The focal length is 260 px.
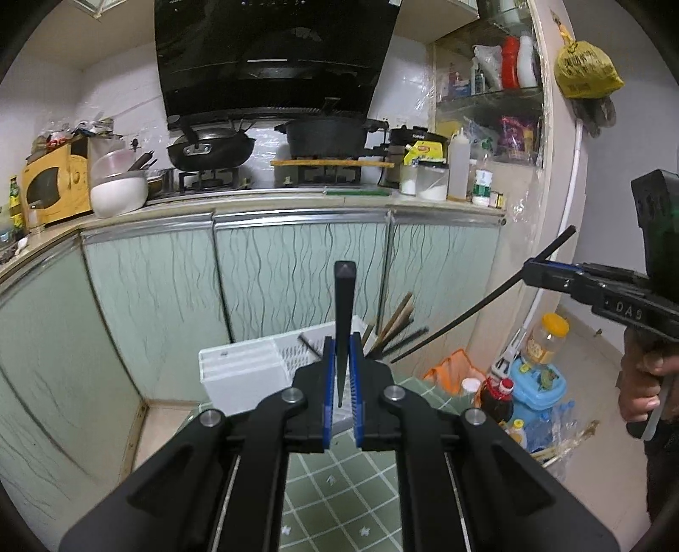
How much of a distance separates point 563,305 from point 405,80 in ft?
4.134

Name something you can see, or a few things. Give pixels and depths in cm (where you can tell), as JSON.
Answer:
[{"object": "black chopstick", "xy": [343, 314]}, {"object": "wok", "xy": [210, 149], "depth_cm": 63.8}, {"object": "blue toy", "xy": [537, 387], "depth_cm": 68.0}, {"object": "white utensil holder", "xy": [242, 374], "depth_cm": 28.0}, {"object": "pot", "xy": [325, 134], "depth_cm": 74.2}, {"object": "green tiled table", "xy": [331, 488], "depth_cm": 29.8}]

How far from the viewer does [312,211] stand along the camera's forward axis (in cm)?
61.8

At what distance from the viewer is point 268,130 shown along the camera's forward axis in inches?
38.78

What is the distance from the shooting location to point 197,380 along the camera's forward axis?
0.750 meters

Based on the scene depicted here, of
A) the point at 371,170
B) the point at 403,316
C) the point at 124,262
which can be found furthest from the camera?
the point at 371,170

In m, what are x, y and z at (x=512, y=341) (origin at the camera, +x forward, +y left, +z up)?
(0.758, -0.610, -0.210)

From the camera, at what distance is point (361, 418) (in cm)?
7.1

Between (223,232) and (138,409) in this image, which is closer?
(223,232)

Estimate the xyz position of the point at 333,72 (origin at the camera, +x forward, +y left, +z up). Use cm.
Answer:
(78.2, 2.5, 82.2)

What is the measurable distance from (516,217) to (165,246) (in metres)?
1.022

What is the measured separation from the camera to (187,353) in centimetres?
69.7

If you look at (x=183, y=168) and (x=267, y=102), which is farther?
(x=267, y=102)

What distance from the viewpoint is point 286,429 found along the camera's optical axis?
6.7 centimetres

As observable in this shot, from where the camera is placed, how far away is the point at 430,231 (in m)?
0.698

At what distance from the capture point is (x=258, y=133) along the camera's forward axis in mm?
981

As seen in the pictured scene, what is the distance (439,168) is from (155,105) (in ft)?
4.083

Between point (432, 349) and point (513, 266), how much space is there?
425 mm
